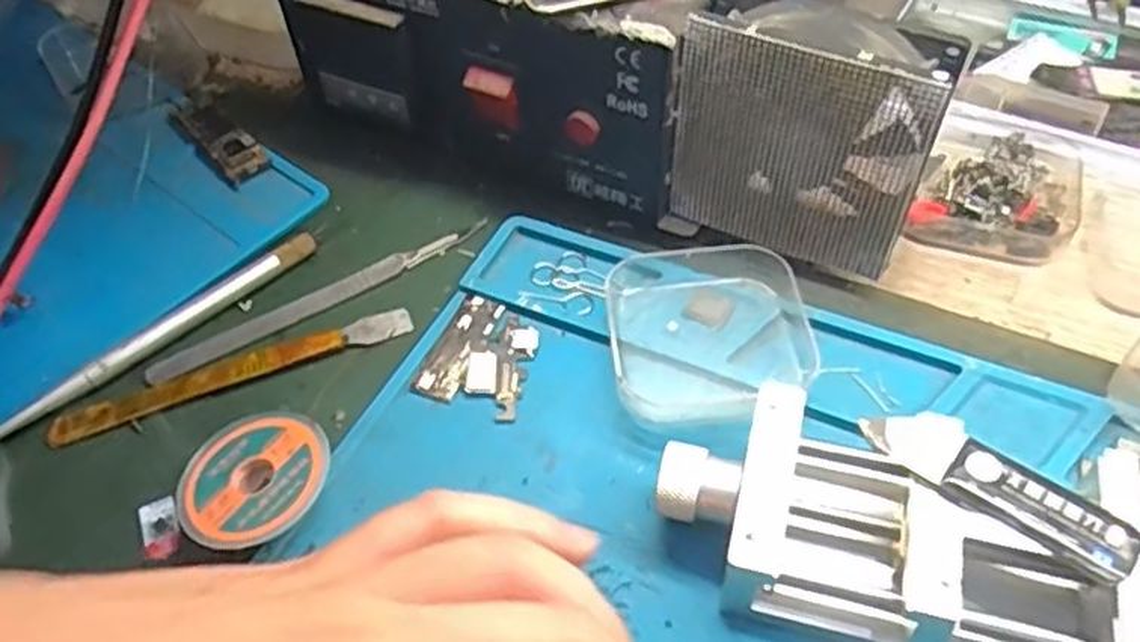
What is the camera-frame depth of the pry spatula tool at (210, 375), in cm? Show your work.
Edges: (46, 435), (411, 314)
Physical size across the view ≈ 13.0 cm
Apparent size = √((411 - 46)² + (435 - 314)²) = 385 px
Focal length ≈ 870 px
Depth = focal length × physical size / apparent size = 870 × 13.0 / 385 = 29.4 cm
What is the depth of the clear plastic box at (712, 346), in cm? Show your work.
Edges: (609, 342), (817, 342)
Physical size across the view ≈ 6.9 cm
Apparent size = 817 - 609 = 208 px
Depth = focal length × physical size / apparent size = 870 × 6.9 / 208 = 28.9 cm
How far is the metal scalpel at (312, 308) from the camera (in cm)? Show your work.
Edges: (144, 381), (485, 224)
Physical size across the view ≈ 13.6 cm
Apparent size = √((485 - 144)² + (381 - 224)²) = 375 px
Depth = focal length × physical size / apparent size = 870 × 13.6 / 375 = 31.6 cm
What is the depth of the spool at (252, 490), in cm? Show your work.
Edges: (178, 480), (325, 480)
Physical size across the view ≈ 4.4 cm
Apparent size = 325 - 178 = 147 px
Depth = focal length × physical size / apparent size = 870 × 4.4 / 147 = 26.0 cm
